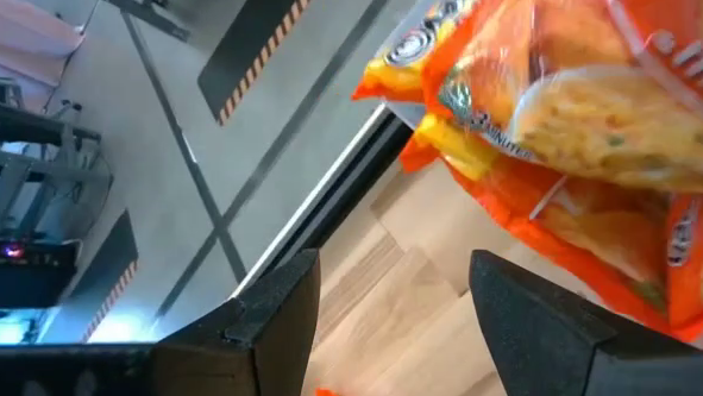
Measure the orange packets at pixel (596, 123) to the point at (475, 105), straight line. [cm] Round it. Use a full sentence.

The distance separating the orange packets at pixel (596, 123) and the point at (475, 105) is roughly 4 cm.

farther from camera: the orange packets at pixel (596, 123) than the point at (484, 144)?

no

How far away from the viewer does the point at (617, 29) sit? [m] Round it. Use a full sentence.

The camera is separated from the point at (617, 29) by 0.09 m.

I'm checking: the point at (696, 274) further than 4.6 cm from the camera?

yes

